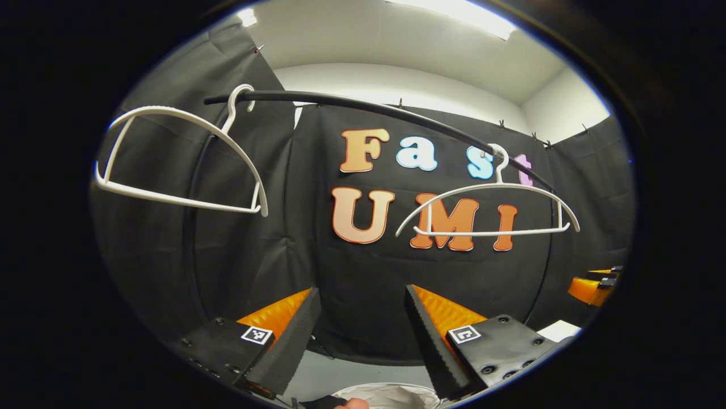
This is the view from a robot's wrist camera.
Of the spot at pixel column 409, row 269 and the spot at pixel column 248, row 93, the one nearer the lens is the spot at pixel column 248, row 93.
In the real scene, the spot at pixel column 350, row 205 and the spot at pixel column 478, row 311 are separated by 106.1 centimetres, point to point.
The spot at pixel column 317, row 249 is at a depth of 102.9 centimetres.
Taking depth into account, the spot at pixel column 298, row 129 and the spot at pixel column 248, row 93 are 102.5 centimetres apart.
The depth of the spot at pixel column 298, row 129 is 107.8 centimetres.
